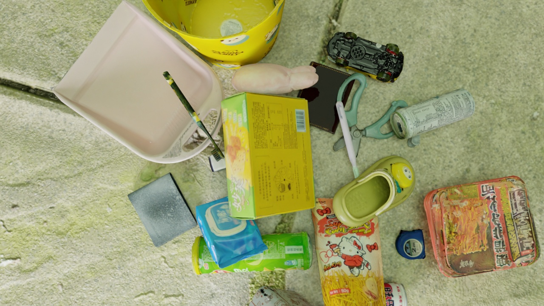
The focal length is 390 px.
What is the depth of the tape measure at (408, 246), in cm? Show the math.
Edge pixels: (413, 230), (412, 259)
True size ≈ 5.7 cm
Size in the image = √((413 − 412)² + (259 − 230)²) = 29 px
Depth = focal length × true size / size in the image = 390 × 5.7 / 29 = 76.7 cm
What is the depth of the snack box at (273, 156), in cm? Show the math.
Edge pixels: (259, 94), (259, 218)
True size ≈ 22.4 cm
Size in the image = 218 − 94 = 124 px
Depth = focal length × true size / size in the image = 390 × 22.4 / 124 = 70.5 cm
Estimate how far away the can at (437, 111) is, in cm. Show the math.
Edge pixels: (391, 127), (473, 99)
True size ≈ 16.4 cm
Size in the image = √((473 − 391)² + (127 − 99)²) = 87 px
Depth = focal length × true size / size in the image = 390 × 16.4 / 87 = 73.5 cm
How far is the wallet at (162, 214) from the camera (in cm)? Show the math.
Edge pixels: (149, 183), (178, 236)
True size ≈ 11.9 cm
Size in the image = √((178 − 149)² + (236 − 183)²) = 60 px
Depth = focal length × true size / size in the image = 390 × 11.9 / 60 = 77.3 cm
